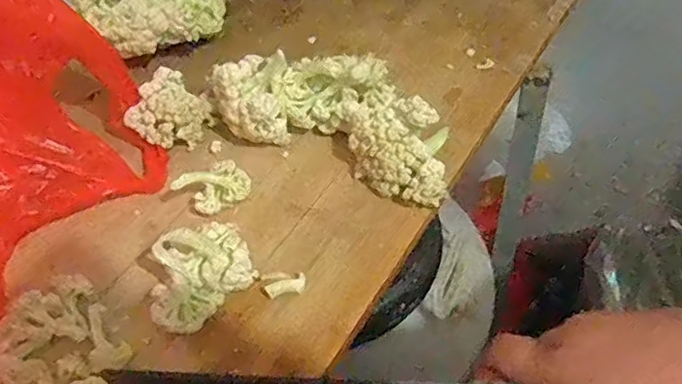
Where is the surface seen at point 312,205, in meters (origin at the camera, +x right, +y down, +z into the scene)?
(-0.026, 0.013, 0.540)

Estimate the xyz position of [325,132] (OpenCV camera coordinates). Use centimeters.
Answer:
(-1.6, -6.0, 58.6)

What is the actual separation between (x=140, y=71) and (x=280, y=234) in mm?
323

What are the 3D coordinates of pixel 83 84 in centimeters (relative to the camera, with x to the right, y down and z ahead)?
(-24.4, -10.2, 55.1)

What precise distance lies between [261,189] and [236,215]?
1.50 inches

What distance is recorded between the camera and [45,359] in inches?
17.17

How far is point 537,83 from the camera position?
2.211ft

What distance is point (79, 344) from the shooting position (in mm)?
448

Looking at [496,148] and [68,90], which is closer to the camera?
[68,90]

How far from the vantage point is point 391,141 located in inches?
20.30

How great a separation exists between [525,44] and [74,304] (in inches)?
21.46

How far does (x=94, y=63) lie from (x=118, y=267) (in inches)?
7.90

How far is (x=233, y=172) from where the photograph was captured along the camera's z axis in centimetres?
52.9

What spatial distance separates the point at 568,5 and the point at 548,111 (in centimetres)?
20.5

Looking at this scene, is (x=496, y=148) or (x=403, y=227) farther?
(x=496, y=148)

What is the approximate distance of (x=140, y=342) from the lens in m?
0.452

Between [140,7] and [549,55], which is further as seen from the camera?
[549,55]

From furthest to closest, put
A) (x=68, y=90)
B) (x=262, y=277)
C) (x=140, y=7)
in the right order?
(x=140, y=7) → (x=68, y=90) → (x=262, y=277)

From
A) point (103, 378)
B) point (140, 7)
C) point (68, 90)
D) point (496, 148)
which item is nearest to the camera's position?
point (103, 378)

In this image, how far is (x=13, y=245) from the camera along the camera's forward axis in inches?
19.87

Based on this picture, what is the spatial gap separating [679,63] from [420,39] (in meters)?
0.395

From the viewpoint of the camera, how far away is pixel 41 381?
16.71 inches

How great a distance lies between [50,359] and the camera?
1.434 ft
